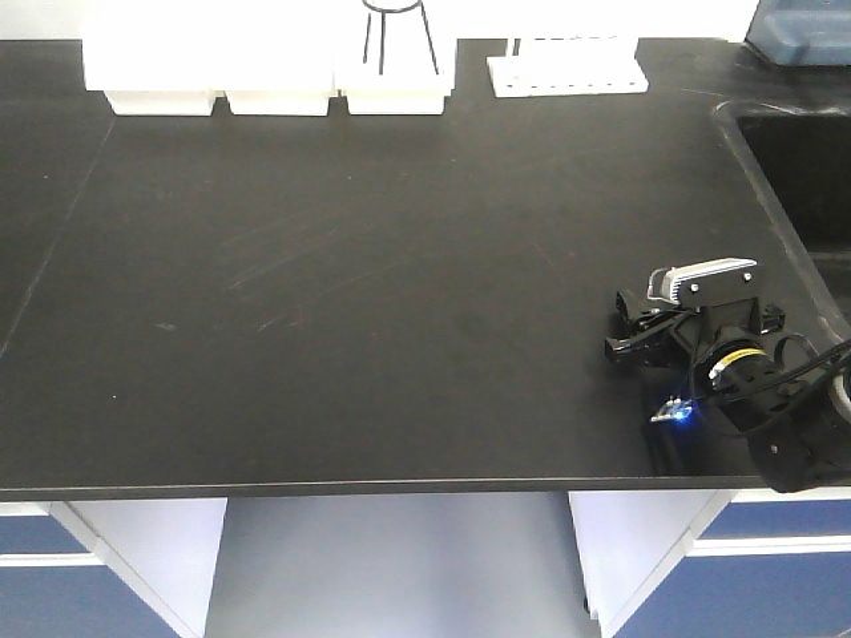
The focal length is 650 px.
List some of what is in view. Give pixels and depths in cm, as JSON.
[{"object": "white test tube rack", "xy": [596, 64], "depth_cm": 94.3}, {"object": "black wire tripod stand", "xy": [382, 27], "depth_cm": 100.1}, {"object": "blue plastic container", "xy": [787, 32], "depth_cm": 96.5}]
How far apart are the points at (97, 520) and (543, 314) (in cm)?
53.8
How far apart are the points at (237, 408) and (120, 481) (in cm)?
11.2
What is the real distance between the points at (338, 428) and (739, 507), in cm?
42.4
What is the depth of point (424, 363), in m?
0.634
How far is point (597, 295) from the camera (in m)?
0.695
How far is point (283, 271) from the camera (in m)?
0.713
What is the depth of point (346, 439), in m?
0.581
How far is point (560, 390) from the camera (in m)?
0.612
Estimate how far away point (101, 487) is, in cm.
55.6
